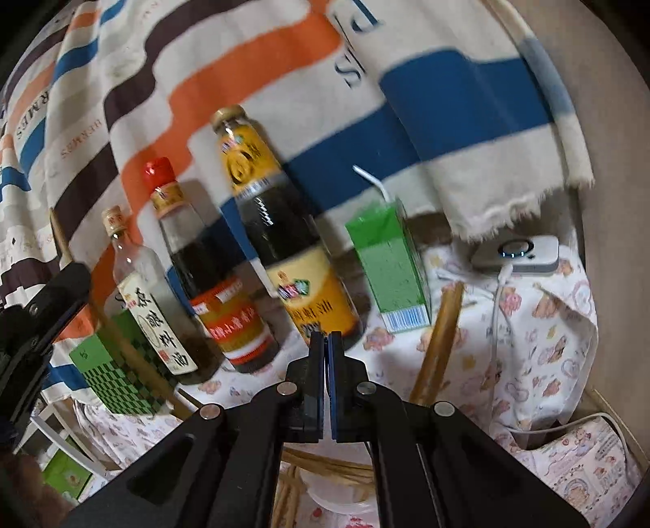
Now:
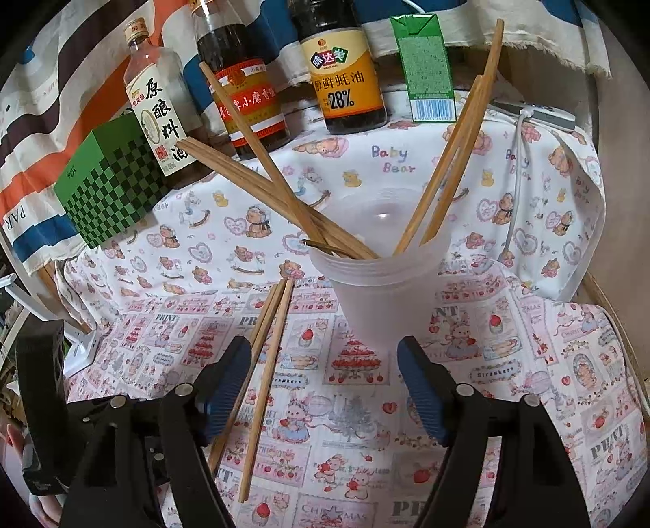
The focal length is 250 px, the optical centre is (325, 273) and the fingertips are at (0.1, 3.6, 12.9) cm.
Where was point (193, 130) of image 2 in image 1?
[188, 337]
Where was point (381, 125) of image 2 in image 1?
[358, 339]
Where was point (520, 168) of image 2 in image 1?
[503, 338]
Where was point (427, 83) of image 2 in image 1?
[395, 294]
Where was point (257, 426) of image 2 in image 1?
out of view
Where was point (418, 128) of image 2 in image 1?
[392, 345]
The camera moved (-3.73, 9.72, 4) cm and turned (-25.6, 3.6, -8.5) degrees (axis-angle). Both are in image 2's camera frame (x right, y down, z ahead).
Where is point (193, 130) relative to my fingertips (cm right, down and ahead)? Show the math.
Match in image 1: (188, 337)
Lens distortion: too large to triangulate
Depth by eye ≈ 22.2 cm
Right of the camera ≈ -15.1 cm
Down from the camera ≈ -16.5 cm
From the fingertips = (right, down, depth) - fingertips = (-15.1, -16.5, 22.2) - (0.1, 3.6, 12.9) = (-15.2, -20.1, 9.3) cm
Between the fingers? no
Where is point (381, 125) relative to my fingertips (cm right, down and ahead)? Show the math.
Match in image 1: (358, 339)
Lens distortion: too large to triangulate
Depth by eye ≈ 19.5 cm
Right of the camera ≈ 5.1 cm
Down from the camera ≈ -13.5 cm
From the fingertips = (right, down, depth) - fingertips = (5.1, -13.5, 19.5) - (0.1, 3.6, 12.9) = (5.0, -17.1, 6.6) cm
Between the fingers? no
